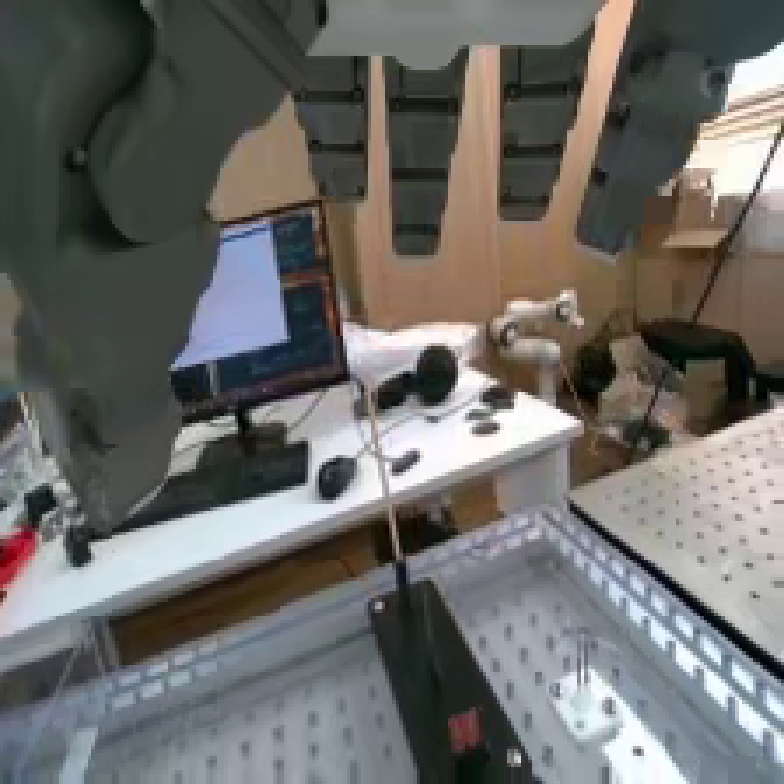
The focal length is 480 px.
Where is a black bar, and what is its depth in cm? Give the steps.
Position in the image: (435, 673)
Endpoints: (397, 708), (483, 679)
Size in the image = sqrt((483 - 397)**2 + (708 - 679)**2) = 91 px
Actual size ~ 6.7 cm
Depth = focal length * actual size / size in the image = 480 * 6.7 / 91 = 35.3 cm
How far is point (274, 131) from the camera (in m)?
2.483
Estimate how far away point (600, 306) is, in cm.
317.1
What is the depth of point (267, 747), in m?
0.358
